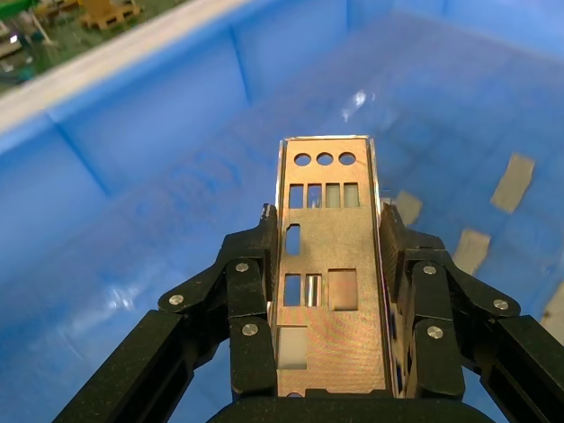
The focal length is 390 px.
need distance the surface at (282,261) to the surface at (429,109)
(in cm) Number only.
18.1
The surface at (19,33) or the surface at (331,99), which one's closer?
surface at (331,99)
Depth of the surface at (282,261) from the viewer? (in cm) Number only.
15.8
